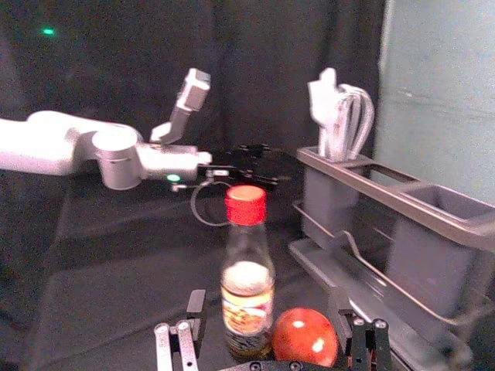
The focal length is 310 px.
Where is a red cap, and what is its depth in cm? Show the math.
Position in the image: (246, 200)
Opposite edges: (245, 185), (245, 225)
Size in pixels = 225 - 185 = 40 px
True size: about 3.2 cm
Depth = focal length * true size / size in pixels = 310 * 3.2 / 40 = 24.8 cm
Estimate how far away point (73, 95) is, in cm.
76.0
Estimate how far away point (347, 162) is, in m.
0.347
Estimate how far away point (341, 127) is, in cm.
35.2
